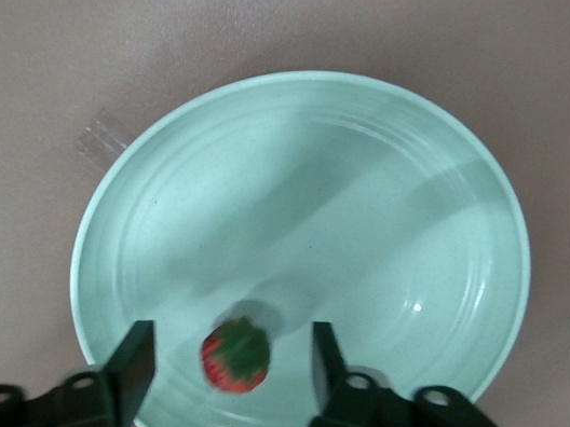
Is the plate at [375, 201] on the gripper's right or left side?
Right
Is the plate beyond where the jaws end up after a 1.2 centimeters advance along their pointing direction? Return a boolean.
True
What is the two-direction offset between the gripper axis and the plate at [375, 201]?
Right by 6.2 centimeters / up by 5.2 centimeters
